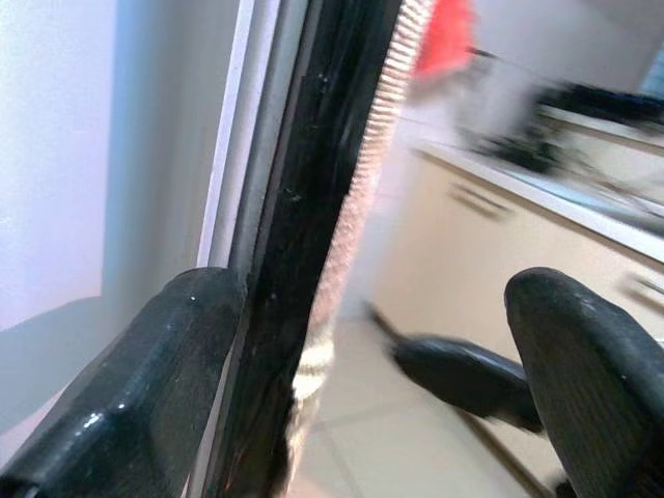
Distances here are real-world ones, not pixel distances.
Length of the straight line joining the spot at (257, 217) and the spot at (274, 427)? 0.057 m.
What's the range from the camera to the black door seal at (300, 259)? 0.095 m.
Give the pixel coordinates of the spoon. I can't tell, because I don't see any spoon.
